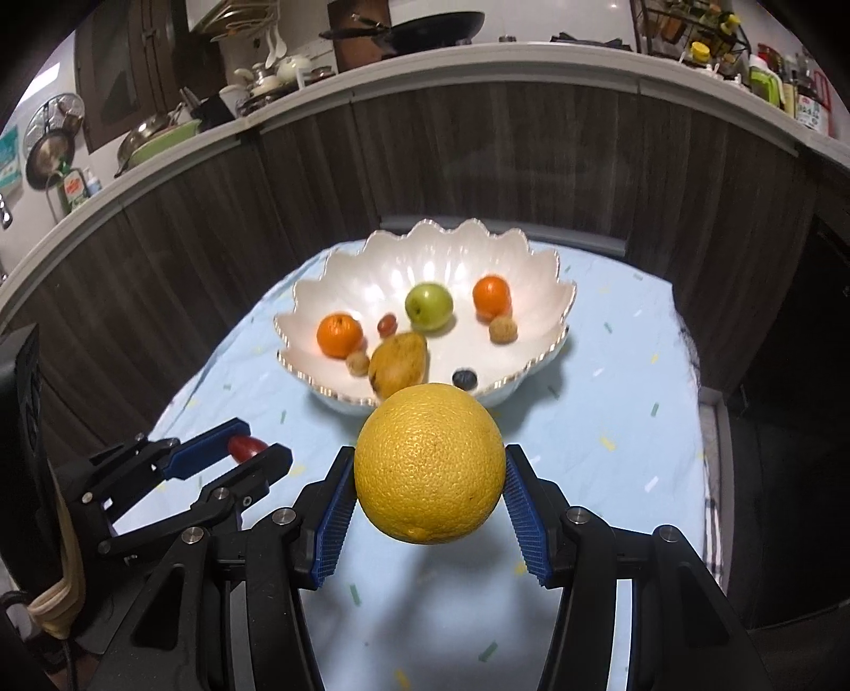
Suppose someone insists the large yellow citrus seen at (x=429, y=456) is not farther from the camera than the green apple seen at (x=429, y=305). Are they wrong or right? right
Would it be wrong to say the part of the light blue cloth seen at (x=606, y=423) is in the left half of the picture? yes
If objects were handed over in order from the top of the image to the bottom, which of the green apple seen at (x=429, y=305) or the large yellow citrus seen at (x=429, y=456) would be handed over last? the large yellow citrus
